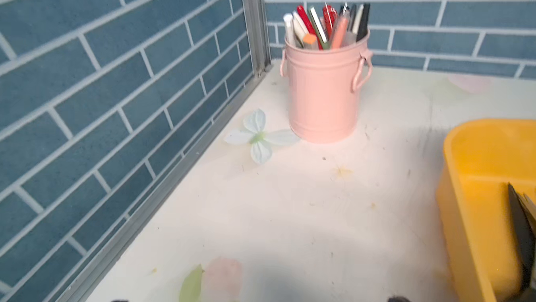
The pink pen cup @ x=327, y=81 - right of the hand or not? Yes
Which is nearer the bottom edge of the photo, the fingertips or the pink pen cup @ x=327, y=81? The fingertips
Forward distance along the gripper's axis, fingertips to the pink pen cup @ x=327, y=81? 232 mm
